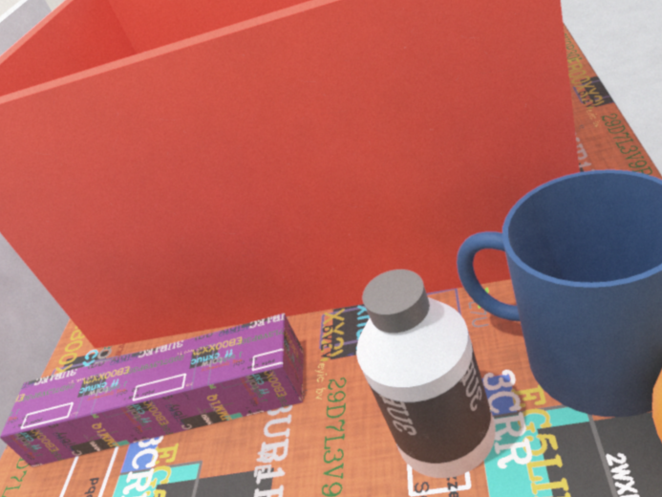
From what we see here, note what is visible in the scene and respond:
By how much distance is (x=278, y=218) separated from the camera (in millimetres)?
437

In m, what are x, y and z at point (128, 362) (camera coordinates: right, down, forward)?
(-0.144, 0.081, 0.457)

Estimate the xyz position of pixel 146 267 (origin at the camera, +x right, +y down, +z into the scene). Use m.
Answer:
(-0.138, 0.014, 0.479)

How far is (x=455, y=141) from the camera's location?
1.268ft

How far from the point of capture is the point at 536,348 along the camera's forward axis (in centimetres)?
35.4

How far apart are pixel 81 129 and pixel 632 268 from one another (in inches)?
13.75

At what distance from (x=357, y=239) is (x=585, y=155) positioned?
22.3cm

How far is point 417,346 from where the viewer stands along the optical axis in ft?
1.00

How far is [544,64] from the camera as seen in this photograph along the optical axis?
350 millimetres

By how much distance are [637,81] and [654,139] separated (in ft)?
1.02

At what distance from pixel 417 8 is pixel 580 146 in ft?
0.87

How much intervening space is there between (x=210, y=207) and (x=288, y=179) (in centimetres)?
6.1

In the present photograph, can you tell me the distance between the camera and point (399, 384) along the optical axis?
30.9 centimetres

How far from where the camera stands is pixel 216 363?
1.401 feet

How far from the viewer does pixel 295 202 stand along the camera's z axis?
16.81 inches

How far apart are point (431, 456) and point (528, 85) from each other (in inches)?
8.27

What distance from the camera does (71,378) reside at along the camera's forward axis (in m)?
0.47

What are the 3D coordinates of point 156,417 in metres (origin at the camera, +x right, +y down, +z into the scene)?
(-0.118, 0.113, 0.434)
